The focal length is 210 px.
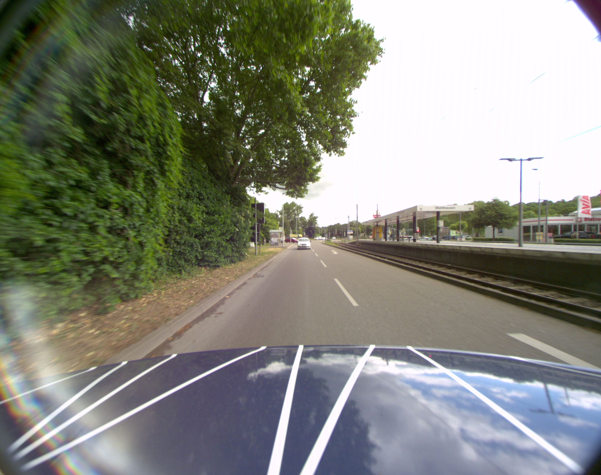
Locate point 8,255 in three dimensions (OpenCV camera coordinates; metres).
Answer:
(-3.15, 0.16, 2.27)

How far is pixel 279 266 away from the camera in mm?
12179

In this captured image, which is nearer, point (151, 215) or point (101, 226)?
point (101, 226)

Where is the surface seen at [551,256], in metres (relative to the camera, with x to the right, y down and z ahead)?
(7.80, 0.51, 6.58)

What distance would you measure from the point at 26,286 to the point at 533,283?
12.7 meters

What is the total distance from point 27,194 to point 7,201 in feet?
1.27

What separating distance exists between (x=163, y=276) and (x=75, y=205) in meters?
3.81

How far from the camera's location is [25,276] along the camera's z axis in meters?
2.77

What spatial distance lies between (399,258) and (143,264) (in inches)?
624

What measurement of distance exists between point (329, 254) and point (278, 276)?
10014mm

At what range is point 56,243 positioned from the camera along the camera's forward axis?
2.84 meters

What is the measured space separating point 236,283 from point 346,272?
493 cm

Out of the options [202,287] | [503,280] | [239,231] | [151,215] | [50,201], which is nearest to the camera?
[50,201]

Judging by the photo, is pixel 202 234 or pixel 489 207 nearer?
pixel 202 234

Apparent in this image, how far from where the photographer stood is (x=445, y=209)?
599 inches

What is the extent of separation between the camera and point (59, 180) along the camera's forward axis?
115 inches

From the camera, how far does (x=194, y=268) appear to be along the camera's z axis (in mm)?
8107

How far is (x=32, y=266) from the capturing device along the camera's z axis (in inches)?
108

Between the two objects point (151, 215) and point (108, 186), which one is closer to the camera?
point (108, 186)

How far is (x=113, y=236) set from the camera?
3555mm

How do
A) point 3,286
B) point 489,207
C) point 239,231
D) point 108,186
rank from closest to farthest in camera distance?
point 3,286, point 108,186, point 239,231, point 489,207

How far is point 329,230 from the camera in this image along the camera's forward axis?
5549 cm

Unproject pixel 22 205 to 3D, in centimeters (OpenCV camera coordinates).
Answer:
(-294, -36, 222)
